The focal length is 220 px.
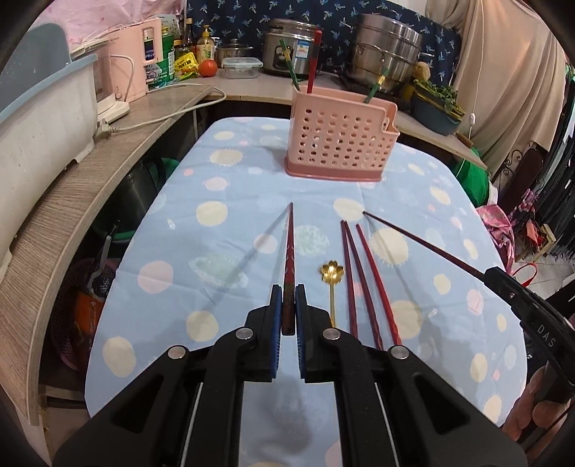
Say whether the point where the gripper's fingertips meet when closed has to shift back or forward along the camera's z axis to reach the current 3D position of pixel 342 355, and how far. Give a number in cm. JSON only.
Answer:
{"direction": "back", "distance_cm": 6.8}

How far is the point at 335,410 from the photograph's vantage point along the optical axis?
16.0 centimetres

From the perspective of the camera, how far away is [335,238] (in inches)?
11.53

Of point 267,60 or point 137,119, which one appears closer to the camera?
point 137,119

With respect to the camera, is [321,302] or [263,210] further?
[263,210]

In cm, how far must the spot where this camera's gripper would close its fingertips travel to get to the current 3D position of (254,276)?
12.1

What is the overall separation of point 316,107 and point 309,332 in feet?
0.962

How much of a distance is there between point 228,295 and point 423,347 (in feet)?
0.790

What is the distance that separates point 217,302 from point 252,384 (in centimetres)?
9.4

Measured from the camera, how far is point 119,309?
0.189 meters

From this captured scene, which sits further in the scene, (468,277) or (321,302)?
(468,277)

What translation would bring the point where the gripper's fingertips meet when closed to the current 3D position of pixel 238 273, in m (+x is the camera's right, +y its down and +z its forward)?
(-0.057, 0.011, 0.114)

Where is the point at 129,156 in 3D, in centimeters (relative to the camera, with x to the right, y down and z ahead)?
(-24.1, -11.7, 25.8)

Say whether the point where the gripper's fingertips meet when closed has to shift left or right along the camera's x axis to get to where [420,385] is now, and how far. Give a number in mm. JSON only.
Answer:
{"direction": "right", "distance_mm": 41}

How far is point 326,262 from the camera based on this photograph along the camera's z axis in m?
0.269

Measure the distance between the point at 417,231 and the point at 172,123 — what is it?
1.627 ft

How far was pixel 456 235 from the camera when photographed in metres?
0.330

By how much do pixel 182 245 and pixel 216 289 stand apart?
0.076 m

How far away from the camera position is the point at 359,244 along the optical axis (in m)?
0.292

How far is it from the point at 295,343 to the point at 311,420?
3.34 inches

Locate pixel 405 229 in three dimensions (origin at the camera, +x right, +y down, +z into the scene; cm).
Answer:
(18.8, -0.6, 32.0)

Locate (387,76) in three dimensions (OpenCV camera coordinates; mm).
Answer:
(368, -579, 603)

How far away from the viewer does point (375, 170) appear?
14.75 inches

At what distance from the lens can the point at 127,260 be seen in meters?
0.230

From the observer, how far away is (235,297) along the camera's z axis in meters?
0.226

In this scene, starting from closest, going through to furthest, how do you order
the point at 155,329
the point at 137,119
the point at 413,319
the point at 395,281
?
the point at 155,329 < the point at 413,319 < the point at 395,281 < the point at 137,119

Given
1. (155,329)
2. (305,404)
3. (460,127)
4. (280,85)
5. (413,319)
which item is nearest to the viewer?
(305,404)
